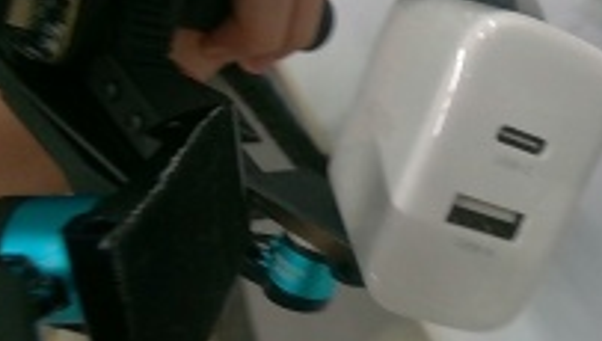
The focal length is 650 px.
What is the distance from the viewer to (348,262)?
126 mm

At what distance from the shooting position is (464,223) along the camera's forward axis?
0.09m

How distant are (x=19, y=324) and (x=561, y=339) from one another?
0.17 metres

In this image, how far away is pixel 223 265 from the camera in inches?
4.10

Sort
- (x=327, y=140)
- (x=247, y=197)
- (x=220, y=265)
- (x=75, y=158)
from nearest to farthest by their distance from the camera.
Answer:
(x=220, y=265) < (x=247, y=197) < (x=75, y=158) < (x=327, y=140)

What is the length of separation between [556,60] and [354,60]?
0.28 meters

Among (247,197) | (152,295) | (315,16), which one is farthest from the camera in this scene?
(315,16)

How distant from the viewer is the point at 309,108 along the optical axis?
0.38 m

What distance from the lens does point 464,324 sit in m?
0.10

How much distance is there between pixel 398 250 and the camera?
94 millimetres

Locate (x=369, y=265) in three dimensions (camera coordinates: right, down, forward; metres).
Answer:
(0.011, 0.014, 0.097)

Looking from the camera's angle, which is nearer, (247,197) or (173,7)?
(247,197)

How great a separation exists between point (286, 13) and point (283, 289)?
9.4 centimetres

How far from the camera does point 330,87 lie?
0.37 m

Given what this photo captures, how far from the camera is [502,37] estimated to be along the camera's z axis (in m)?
0.09

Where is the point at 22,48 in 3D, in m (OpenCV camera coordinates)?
(-0.062, -0.028, 0.161)

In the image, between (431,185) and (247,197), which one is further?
(247,197)

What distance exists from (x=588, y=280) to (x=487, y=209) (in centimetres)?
13.2

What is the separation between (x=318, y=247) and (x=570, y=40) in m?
0.07

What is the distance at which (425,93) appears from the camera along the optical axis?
9.3 centimetres

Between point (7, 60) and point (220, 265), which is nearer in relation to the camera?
point (220, 265)

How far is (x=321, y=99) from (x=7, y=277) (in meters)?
0.31

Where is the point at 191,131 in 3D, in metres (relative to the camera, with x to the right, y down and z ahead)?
(-0.015, -0.006, 0.098)
